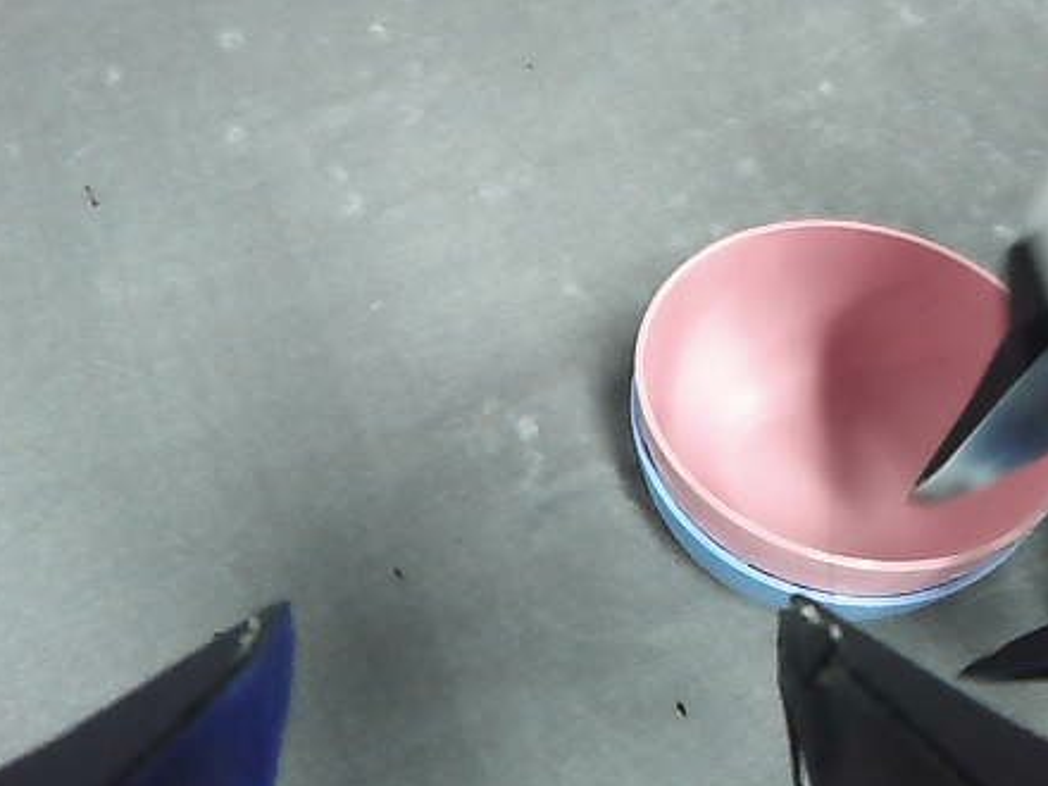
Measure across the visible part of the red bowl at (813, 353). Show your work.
Physical size ≈ 15.3 cm
Edge pixels: (760, 230), (930, 587)
Size in the image = sqrt((930 - 760)^2 + (587 - 230)^2) = 395 px
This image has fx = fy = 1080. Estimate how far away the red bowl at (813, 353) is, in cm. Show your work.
Distance from the camera = focal length * physical size / size in the image = 1080 * 15.3 / 395 = 41.8 cm
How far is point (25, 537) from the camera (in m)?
0.452
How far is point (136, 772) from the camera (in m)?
0.090
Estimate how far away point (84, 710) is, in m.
0.414
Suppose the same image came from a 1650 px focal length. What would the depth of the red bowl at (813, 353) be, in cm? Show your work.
Distance from the camera = focal length * physical size / size in the image = 1650 * 15.3 / 395 = 63.9 cm
